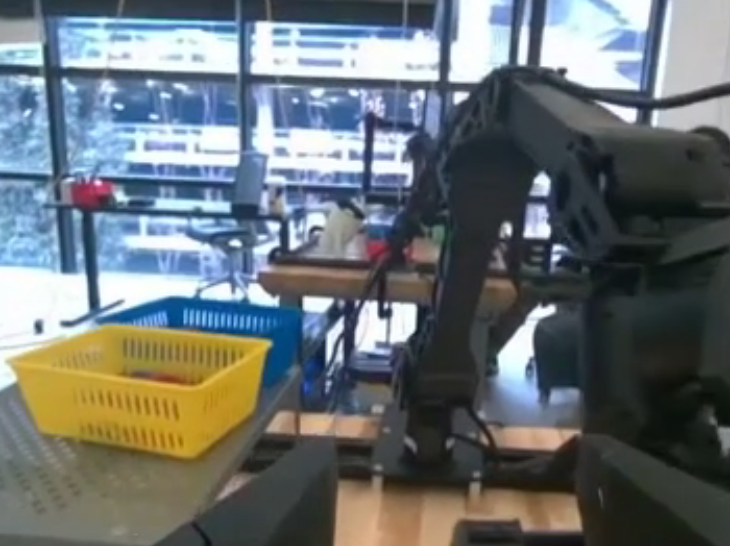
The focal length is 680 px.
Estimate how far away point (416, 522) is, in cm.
68.3
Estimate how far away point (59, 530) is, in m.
0.361
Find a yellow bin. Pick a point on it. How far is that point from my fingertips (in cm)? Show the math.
Where the fingertips would meet: at (467, 466), depth ≈ 11.0 cm
Yellow bin: at (134, 386), depth ≈ 43.9 cm
Forward = object depth - fingertip depth = 43.9 - 11.0 = 32.9 cm
Right of the fingertips ≈ -18.6 cm
Down from the fingertips ≈ 0.6 cm
Distance = √(forward² + right² + down²) = √(32.9² + (-18.6)² + 0.6²) = 37.8 cm
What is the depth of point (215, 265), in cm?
422.7
